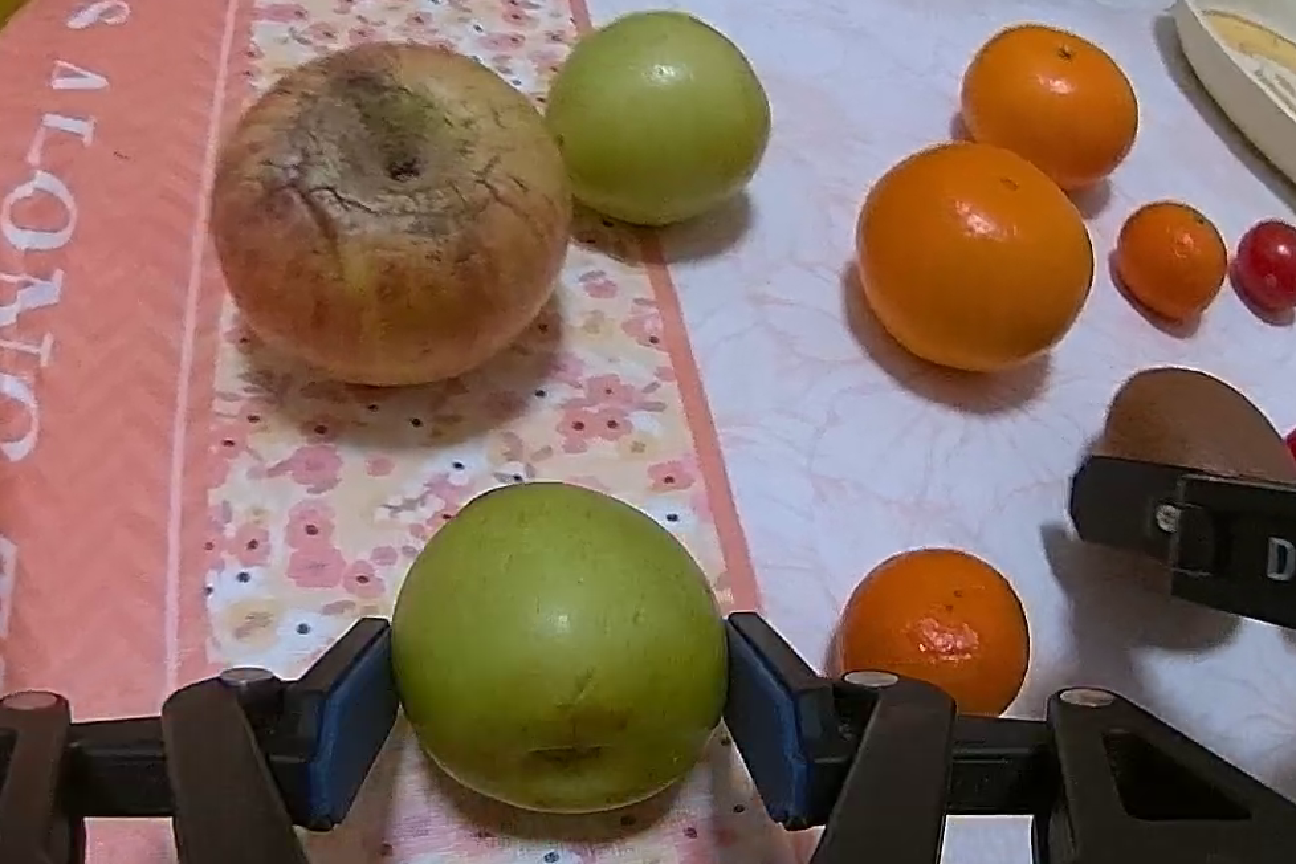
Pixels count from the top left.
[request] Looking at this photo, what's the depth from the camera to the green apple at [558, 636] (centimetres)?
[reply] around 13.0 centimetres
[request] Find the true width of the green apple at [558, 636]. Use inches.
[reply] around 1.9 inches
